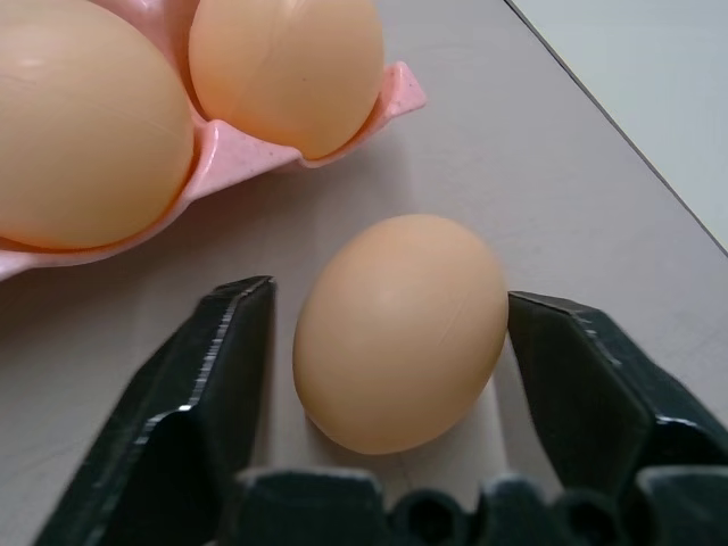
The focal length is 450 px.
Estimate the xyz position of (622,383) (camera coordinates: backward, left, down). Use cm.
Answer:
(-6.1, -3.6, 1.5)

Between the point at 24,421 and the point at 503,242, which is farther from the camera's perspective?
the point at 503,242

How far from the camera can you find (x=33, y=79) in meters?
0.06

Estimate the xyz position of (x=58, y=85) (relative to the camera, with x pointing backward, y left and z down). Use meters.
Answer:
(-0.065, 0.044, -0.027)

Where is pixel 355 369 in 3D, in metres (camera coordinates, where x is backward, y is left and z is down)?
(-0.076, 0.000, 0.016)

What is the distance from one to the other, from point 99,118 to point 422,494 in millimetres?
72

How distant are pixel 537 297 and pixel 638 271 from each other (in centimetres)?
7.2

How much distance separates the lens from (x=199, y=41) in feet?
0.29

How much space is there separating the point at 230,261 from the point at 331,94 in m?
0.04

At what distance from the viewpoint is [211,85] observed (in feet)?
0.29

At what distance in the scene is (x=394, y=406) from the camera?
0.08 meters

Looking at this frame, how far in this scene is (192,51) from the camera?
0.09 m

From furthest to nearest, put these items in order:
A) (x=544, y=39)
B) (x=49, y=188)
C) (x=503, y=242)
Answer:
(x=544, y=39)
(x=503, y=242)
(x=49, y=188)

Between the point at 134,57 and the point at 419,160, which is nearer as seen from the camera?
the point at 134,57

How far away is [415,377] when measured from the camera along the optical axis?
77mm

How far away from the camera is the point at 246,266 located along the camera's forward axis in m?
0.11

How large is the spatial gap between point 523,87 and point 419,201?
0.262 ft

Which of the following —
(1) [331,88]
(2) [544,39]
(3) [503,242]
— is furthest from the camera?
(2) [544,39]

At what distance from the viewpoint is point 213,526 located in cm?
6.4

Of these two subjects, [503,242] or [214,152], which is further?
[503,242]

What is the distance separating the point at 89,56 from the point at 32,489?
73 mm

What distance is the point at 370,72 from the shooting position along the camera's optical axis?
9.6 cm

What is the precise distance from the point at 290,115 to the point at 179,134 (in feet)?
0.07
